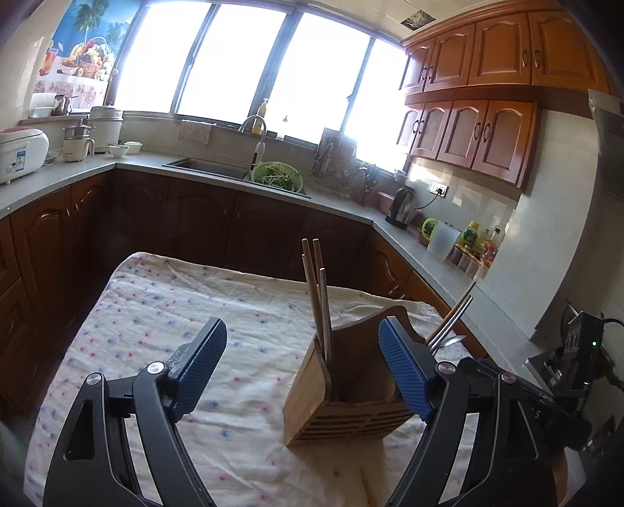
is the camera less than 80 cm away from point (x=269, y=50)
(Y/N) N
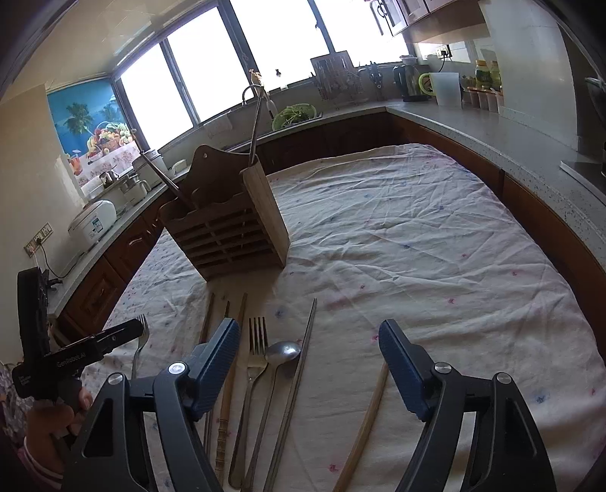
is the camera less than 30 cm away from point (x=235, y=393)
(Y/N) Y
